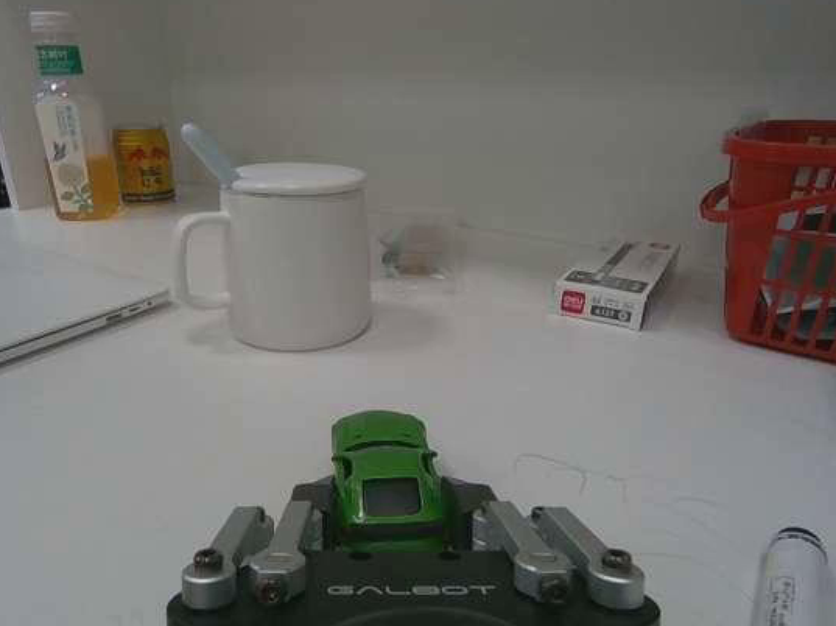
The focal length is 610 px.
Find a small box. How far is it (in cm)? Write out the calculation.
Location: (617, 284)
Edges: (567, 270), (656, 288)
Apparent size = √((656 - 567)² + (288 - 270)²) = 91 px
True size ≈ 5.8 cm
Distance = focal length × true size / apparent size = 610 × 5.8 / 91 = 38.9 cm
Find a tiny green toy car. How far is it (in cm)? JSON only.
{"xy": [382, 466], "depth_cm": 20.3}
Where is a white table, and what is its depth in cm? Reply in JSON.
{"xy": [89, 447], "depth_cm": 26.9}
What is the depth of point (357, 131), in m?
0.676
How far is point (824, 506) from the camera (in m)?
0.230
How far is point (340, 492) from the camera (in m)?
0.197
